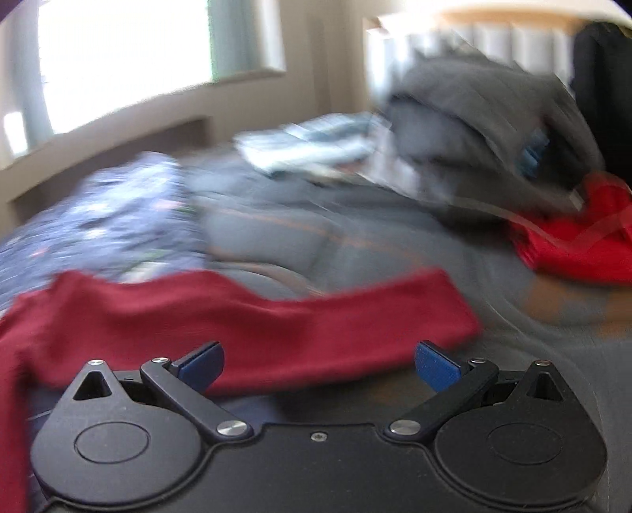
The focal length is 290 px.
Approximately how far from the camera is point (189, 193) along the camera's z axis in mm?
627

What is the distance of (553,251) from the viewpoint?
25.7 cm

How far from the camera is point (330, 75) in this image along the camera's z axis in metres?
1.632

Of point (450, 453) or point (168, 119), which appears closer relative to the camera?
point (450, 453)

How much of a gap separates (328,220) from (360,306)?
0.212m

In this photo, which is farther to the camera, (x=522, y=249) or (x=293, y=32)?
(x=293, y=32)

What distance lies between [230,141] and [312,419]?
171.5 centimetres

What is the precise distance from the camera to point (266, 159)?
0.736 metres

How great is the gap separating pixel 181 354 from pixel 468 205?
344 mm

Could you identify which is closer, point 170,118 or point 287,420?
point 287,420

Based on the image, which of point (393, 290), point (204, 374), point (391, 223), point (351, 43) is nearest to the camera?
point (204, 374)

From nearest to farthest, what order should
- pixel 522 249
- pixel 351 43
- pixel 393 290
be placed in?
pixel 393 290, pixel 522 249, pixel 351 43

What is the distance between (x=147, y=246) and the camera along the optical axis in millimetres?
349

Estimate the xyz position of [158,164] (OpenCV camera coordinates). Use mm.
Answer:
(-517, -344, 801)

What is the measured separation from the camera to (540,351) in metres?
0.197

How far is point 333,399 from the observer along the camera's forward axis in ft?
0.597

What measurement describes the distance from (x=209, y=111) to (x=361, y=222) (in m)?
1.476

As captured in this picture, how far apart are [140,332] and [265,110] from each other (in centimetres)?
171.8

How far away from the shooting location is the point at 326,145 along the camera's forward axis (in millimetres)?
807

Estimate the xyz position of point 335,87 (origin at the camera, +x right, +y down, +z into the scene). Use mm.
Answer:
(104, -1229, 1694)

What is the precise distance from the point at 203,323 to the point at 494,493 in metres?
0.211

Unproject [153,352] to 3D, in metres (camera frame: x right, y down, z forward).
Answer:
(-0.124, 0.060, 0.189)

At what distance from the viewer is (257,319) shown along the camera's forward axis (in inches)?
8.66
